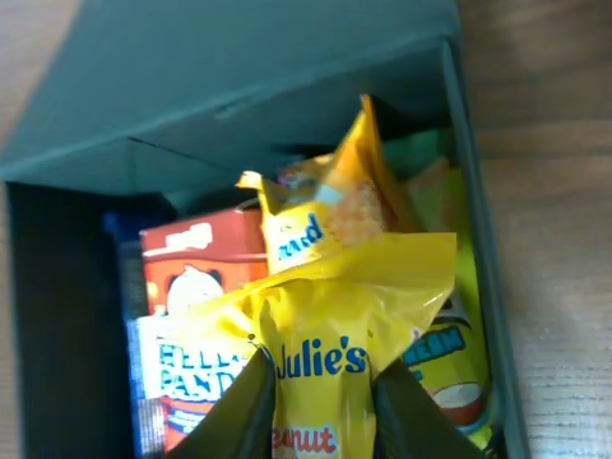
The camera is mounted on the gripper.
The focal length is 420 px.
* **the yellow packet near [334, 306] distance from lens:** 3.4 in
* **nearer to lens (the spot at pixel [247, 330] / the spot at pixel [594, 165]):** the spot at pixel [247, 330]
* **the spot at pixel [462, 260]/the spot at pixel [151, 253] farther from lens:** the spot at pixel [151, 253]
